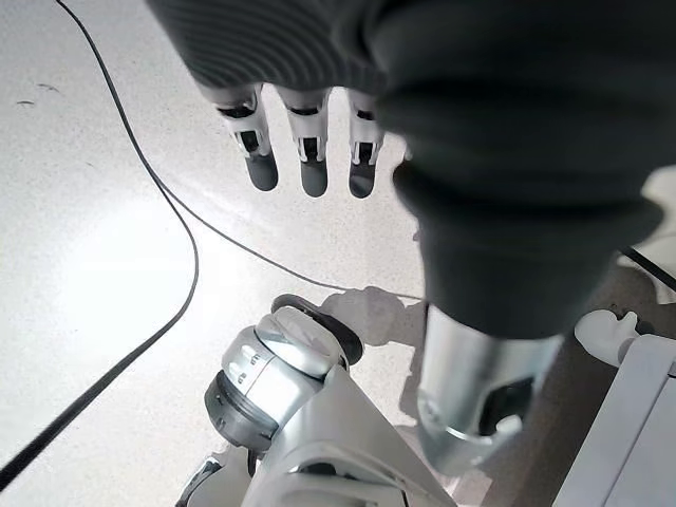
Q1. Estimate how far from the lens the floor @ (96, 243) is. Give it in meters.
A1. 0.593 m.

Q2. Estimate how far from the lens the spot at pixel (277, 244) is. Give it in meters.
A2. 0.630 m.

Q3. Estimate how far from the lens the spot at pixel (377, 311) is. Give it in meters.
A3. 0.648 m.

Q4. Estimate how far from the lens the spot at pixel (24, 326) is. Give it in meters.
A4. 0.580 m.

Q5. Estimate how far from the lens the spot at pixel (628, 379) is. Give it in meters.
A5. 0.565 m.

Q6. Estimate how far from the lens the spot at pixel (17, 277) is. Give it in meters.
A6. 0.582 m.

